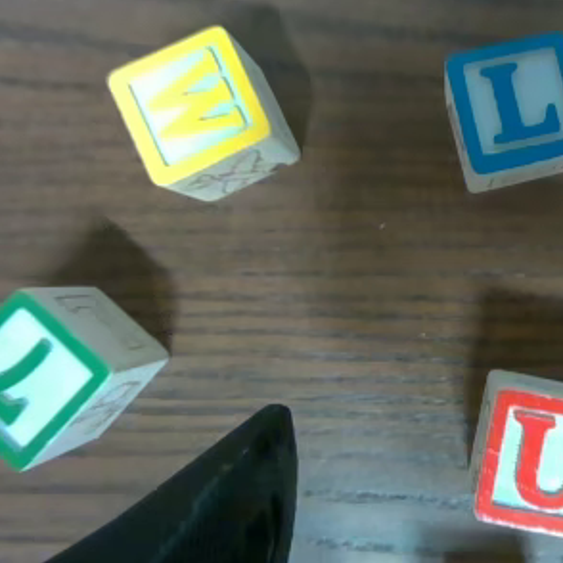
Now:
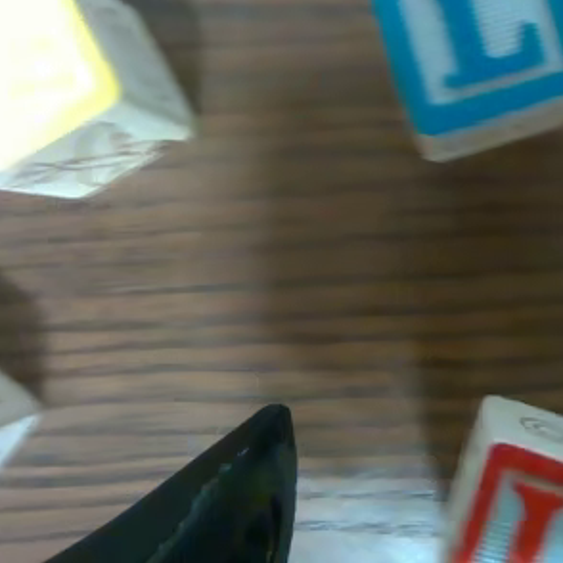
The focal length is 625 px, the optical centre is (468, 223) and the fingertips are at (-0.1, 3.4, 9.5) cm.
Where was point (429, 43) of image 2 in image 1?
[485, 112]
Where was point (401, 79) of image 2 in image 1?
[465, 135]
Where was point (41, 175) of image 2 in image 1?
[203, 183]
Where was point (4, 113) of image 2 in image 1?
[194, 140]
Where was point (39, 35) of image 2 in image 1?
[221, 89]
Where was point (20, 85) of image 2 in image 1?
[206, 121]
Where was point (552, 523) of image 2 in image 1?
[545, 438]
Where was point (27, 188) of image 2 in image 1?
[190, 192]
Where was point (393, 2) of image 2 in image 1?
[463, 85]
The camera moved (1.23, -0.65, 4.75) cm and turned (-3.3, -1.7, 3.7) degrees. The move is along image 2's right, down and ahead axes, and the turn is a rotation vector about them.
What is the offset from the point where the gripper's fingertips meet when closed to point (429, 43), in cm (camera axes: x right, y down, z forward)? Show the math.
Same point in image 1: (485, 112)
Lens distortion: small
Without the rotation = (485, 112) rotated by (3.3, 1.7, -3.7) degrees = (495, 73)
Shift in x = 495 - 429 = 66 px
Pixels from centre = 495 - 468 = 27 px
Depth = (focal length · move right - pixels from centre · move ahead) / shift = (625 · 1.23 - 27 · 4.75) / 66 = (768.75 - 128.25) / 66 = 640.5 / 66 = 9.7 cm
Right of the camera = (x - centre x) · depth / focal length = (429 - 468) · 9.7 / 625 = -0.6 cm
Down from the camera = (y - centre y) · depth / focal length = (43 - 223) · 9.7 / 625 = -2.8 cm
From the fingertips = (right, down, depth) - fingertips = (-0.6, -2.8, 9.7) - (-0.1, 3.4, 9.5) = (-0.5, -6.2, 0.2) cm
If I closed now, would that point be between the fingertips? no
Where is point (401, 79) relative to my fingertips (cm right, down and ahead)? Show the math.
Same point in image 1: (465, 135)
Lens distortion: small
Without the rotation = (465, 135) rotated by (3.3, 1.7, -3.7) degrees = (477, 98)
Shift in x = 477 - 401 = 76 px
Pixels from centre = 477 - 468 = 9 px
Depth = (focal length · move right - pixels from centre · move ahead) / shift = (625 · 1.23 - 9 · 4.75) / 76 = (768.75 - 42.75) / 76 = 726 / 76 = 9.6 cm
Right of the camera = (x - centre x) · depth / focal length = (401 - 468) · 9.6 / 625 = -1.0 cm
Down from the camera = (y - centre y) · depth / focal length = (79 - 223) · 9.6 / 625 = -2.2 cm
From the fingertips = (right, down, depth) - fingertips = (-1.0, -2.2, 9.6) - (-0.1, 3.4, 9.5) = (-0.9, -5.6, 0.1) cm
If I closed now, would that point be between the fingertips? no
